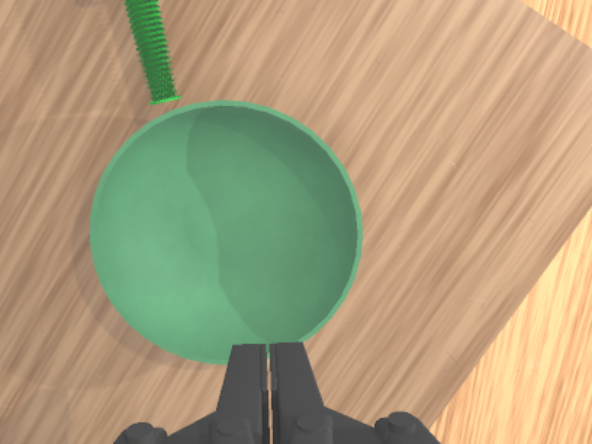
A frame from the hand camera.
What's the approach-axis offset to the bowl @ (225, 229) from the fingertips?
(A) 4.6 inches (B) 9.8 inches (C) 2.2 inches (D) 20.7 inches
B
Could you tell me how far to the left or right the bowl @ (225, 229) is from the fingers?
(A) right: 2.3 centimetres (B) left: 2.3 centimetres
B
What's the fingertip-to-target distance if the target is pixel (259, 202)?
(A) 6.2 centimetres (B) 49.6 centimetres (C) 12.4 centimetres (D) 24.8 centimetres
D
